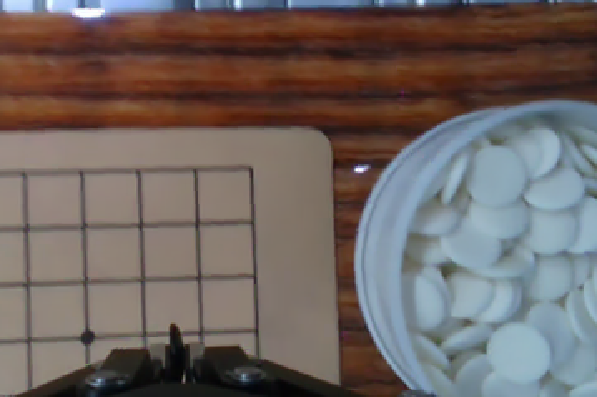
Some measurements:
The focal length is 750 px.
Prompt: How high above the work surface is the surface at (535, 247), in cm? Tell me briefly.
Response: Relative to the work surface, the height of the surface at (535, 247) is 4.4 centimetres.

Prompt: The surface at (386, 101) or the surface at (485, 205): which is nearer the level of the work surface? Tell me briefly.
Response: The one that's lower is the surface at (386, 101).

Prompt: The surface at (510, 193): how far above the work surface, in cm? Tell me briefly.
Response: Relative to the work surface, the height of the surface at (510, 193) is 4.7 centimetres.

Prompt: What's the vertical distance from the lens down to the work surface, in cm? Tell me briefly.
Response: The camera is 31.1 centimetres above the work surface.

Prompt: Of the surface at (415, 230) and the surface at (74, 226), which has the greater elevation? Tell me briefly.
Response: Of the surface at (415, 230) and the surface at (74, 226), the surface at (415, 230) is higher.

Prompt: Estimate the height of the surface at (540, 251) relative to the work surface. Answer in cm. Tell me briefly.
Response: The surface at (540, 251) is 4.4 centimetres above the work surface.

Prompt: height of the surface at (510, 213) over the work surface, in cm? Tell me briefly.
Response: Measured up from the work surface, the surface at (510, 213) is at 4.6 centimetres.

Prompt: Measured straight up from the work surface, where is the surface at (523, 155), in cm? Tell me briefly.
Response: Relative to the work surface, the height of the surface at (523, 155) is 4.5 centimetres.

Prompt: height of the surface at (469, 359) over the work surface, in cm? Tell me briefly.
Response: The surface at (469, 359) is 4.0 centimetres above the work surface.

